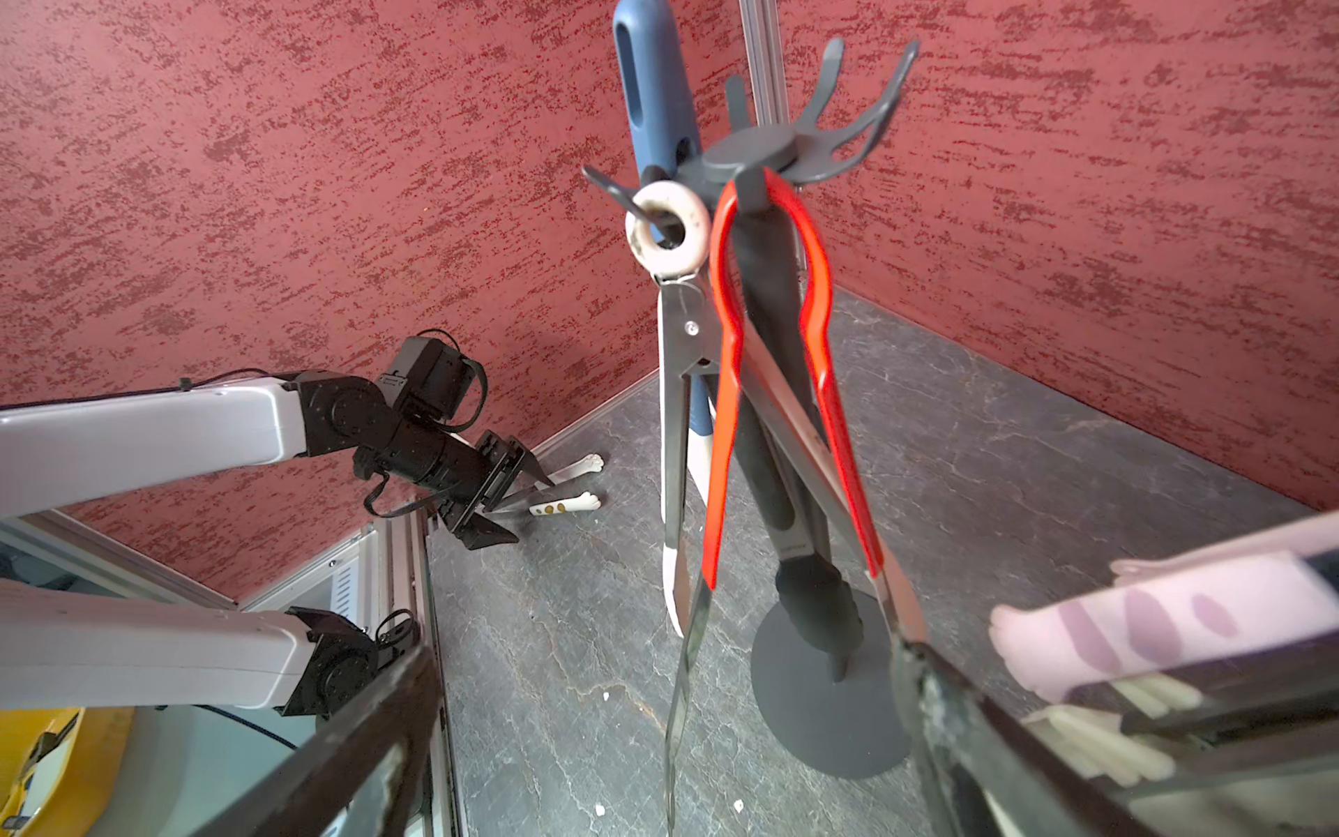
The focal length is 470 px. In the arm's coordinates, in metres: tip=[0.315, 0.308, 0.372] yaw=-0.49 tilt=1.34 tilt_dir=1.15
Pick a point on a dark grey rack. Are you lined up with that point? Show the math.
Dark grey rack: pixel (769, 144)
Spot straight below the gripper: below the image
Gap right in the image ≈ 0.047 m
Gap up in the image ≈ 0.103 m
Image right, in the arm's axes = (cos(yaw), sin(yaw)) = (cos(-0.49), sin(-0.49)) = (0.882, -0.471)
Image up, in the arm's axes = (-sin(yaw), cos(yaw)) = (0.471, 0.882)
Move = gap right × image right + gap up × image up = 0.047 × (0.882, -0.471) + 0.103 × (0.471, 0.882) = (0.090, 0.069) m
New position = tip + move = (0.315, 0.308) + (0.090, 0.069) = (0.405, 0.377) m
Length of the move = √(0.090² + 0.069²) = 0.113 m
Lined up (within 0.02 m)? 0.113 ≥ 0.02, so no
